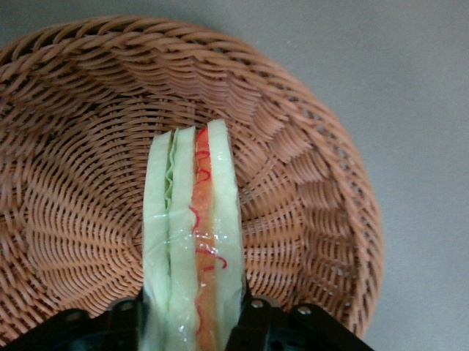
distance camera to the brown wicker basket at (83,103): 18.6 cm.
